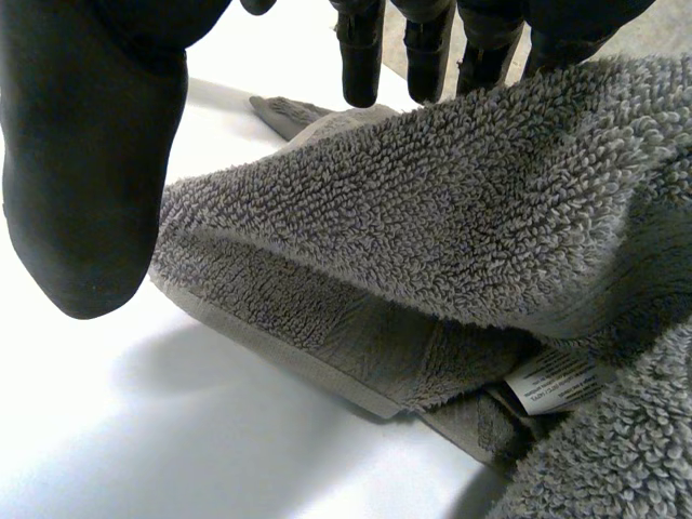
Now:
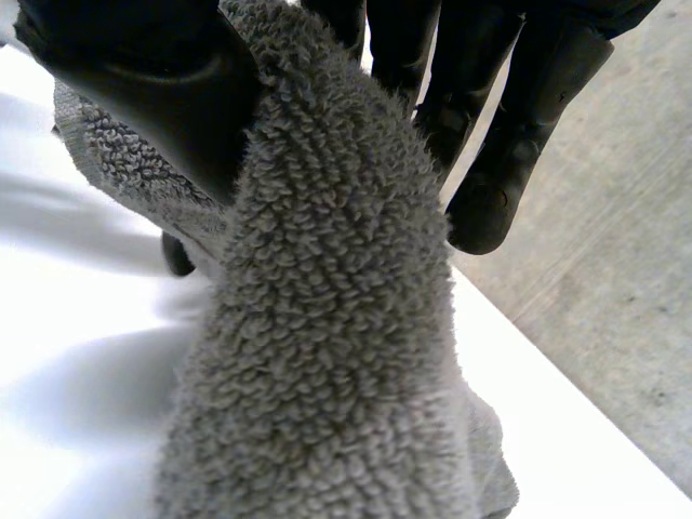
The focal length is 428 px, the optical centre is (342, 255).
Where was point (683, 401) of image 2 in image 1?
out of view
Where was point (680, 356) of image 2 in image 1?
out of view
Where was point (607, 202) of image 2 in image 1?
[668, 35]
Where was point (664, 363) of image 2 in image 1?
out of view
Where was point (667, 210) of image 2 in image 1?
out of view
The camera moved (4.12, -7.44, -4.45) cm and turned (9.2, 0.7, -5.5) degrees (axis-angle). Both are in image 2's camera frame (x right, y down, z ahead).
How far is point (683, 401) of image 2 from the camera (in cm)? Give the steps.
In image 1: out of view, so can't triangulate
Depth ≈ 57.1 cm
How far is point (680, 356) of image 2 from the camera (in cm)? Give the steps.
In image 1: out of view, so can't triangulate
Depth ≈ 57.5 cm
